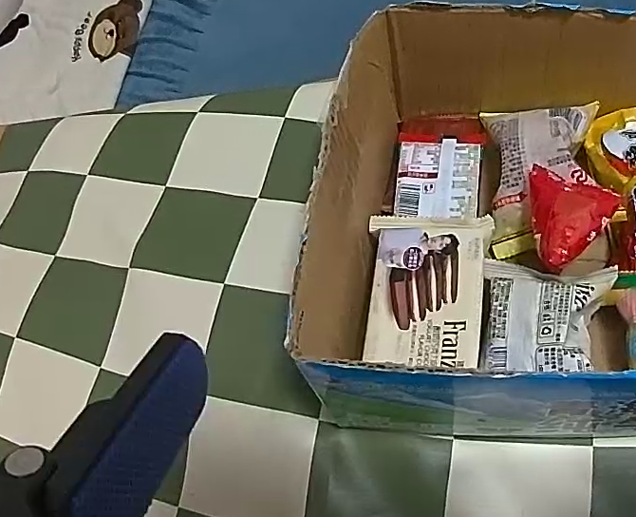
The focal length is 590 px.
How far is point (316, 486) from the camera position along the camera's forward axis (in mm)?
311

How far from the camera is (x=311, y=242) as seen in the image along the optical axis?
0.880ft

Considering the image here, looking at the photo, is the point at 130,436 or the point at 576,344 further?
the point at 576,344

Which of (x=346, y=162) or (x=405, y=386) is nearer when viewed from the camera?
(x=405, y=386)

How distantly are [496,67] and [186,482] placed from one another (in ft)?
1.088

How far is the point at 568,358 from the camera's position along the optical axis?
0.885 ft

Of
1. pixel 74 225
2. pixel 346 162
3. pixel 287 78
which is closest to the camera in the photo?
pixel 346 162

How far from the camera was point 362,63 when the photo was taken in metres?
0.344

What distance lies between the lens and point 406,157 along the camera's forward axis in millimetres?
380

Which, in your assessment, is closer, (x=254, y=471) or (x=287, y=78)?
(x=254, y=471)

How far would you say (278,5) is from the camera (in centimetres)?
105.2

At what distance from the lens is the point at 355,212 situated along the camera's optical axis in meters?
0.333

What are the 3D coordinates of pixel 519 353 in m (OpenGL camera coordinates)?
(0.100, -0.050, -0.283)

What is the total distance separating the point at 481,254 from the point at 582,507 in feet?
0.496

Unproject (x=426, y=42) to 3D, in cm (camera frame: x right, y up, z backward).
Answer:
(7.0, 14.3, -36.3)

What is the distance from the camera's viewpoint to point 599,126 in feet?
1.216

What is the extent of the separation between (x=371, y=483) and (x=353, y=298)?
103 mm

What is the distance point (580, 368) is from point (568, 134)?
155mm

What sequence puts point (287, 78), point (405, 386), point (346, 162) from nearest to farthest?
point (405, 386)
point (346, 162)
point (287, 78)

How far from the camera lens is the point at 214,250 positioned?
1.288ft

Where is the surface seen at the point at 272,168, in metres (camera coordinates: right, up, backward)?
(-0.033, 0.064, -0.418)

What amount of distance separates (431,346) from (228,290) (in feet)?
0.466

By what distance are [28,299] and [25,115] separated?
683 millimetres
